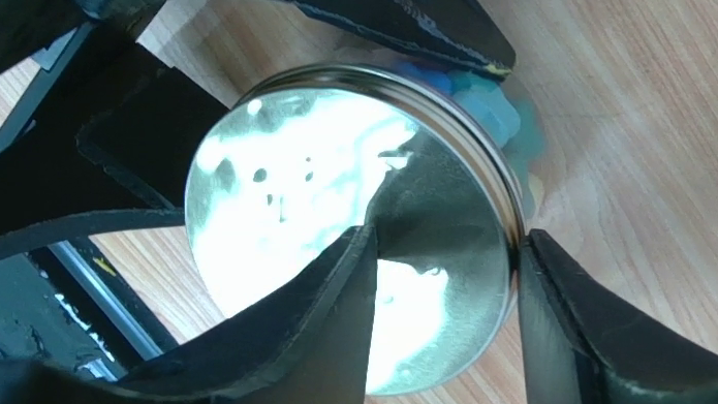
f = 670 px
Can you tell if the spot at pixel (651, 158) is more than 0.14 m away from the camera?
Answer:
Yes
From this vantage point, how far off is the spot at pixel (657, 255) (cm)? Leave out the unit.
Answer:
19.7
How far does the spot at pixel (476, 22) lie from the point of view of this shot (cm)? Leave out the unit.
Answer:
17.1
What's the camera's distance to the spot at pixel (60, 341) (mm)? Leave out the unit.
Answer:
338
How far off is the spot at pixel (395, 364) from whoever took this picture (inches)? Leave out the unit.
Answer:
6.5
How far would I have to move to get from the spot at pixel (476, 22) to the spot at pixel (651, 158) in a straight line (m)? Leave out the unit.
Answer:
0.066
